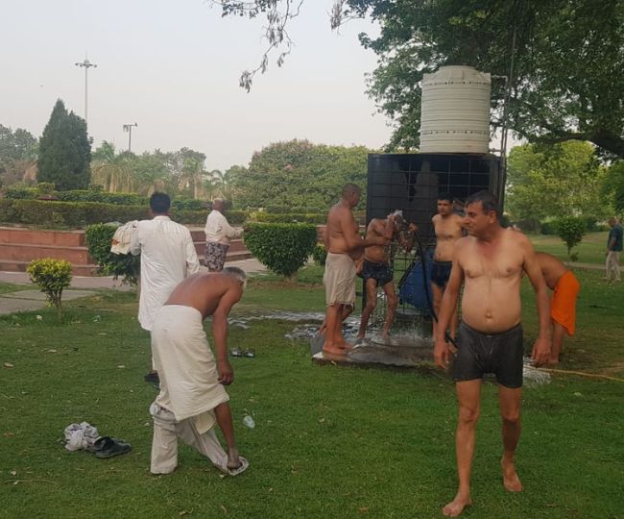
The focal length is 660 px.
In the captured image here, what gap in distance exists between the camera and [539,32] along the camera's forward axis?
1094cm

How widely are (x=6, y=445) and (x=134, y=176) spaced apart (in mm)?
34177

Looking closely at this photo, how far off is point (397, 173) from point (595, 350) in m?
3.17

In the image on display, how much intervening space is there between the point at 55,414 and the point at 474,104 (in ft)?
18.2

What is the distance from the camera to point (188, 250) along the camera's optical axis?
565 cm

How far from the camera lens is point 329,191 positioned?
136 feet

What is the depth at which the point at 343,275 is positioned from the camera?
6797 millimetres

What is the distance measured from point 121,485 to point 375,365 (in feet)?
10.8

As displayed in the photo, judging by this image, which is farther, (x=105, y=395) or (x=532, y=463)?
(x=105, y=395)

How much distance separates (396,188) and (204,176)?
47.3 m

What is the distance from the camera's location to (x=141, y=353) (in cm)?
712

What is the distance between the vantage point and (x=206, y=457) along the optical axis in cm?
412

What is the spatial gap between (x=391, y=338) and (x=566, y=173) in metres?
39.9

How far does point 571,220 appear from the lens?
76.7 feet

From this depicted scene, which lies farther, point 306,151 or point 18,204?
point 306,151

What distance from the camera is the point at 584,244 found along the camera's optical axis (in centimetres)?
3594

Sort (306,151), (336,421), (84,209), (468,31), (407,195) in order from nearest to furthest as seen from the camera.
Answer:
(336,421), (407,195), (468,31), (84,209), (306,151)

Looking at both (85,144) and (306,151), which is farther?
(306,151)

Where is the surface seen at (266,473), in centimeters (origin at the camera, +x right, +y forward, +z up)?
(-28, 403, -130)

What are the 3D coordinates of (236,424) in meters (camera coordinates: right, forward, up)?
(-0.56, 4.88, -1.21)

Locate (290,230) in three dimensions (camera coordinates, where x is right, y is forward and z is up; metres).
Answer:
(-0.46, 13.96, 0.62)

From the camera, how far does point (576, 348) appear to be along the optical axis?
7.96 meters

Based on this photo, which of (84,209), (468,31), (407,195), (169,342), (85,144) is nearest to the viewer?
(169,342)
